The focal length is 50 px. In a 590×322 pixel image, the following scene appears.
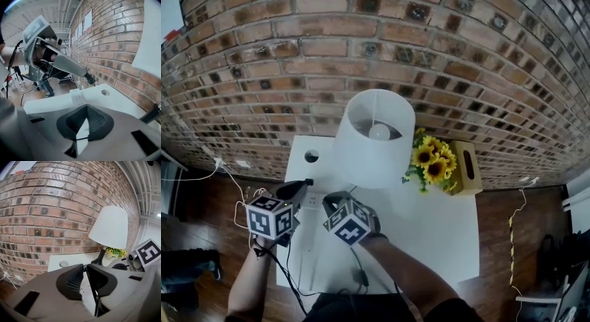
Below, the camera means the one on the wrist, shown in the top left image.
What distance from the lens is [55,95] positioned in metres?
1.27

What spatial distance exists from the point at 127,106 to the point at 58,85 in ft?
6.24

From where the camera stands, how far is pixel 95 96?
9.86 inches

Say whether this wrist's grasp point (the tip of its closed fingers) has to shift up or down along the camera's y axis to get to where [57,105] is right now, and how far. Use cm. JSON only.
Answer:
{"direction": "down", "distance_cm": 6.4}

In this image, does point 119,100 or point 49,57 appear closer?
point 49,57

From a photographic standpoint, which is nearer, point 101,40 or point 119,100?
point 119,100

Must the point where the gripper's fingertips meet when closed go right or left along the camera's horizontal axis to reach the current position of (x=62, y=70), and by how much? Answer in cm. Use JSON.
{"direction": "left", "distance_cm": 4.5}

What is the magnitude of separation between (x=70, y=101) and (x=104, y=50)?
0.42 m

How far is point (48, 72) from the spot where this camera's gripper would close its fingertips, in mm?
124

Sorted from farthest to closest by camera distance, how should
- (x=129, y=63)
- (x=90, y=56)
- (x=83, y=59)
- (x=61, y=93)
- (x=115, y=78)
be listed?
(x=61, y=93), (x=83, y=59), (x=90, y=56), (x=115, y=78), (x=129, y=63)

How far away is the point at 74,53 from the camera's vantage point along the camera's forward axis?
3.685 feet

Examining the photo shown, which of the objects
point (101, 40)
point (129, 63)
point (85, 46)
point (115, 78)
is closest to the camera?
point (129, 63)

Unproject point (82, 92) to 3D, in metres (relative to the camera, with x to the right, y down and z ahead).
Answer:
(0.011, 0.075, 0.283)

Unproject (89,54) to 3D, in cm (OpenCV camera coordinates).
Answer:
(10.1, -31.5, 51.9)

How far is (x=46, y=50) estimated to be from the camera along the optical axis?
0.254ft

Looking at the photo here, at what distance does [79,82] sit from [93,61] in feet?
2.16

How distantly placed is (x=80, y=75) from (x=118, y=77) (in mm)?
282

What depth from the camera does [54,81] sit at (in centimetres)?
200.7

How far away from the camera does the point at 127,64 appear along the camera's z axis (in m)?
0.18

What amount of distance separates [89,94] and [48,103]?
0.23 m

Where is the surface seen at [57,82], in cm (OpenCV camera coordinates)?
(-94.9, 7.2, 192.2)

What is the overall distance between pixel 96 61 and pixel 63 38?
2.31m

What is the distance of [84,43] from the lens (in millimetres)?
587

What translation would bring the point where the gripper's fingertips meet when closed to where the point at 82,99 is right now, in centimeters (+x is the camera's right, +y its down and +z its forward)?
(0.0, 3.1, 9.7)

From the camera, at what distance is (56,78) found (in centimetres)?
222.2

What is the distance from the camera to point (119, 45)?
18.8cm

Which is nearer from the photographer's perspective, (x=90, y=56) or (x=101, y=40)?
(x=101, y=40)
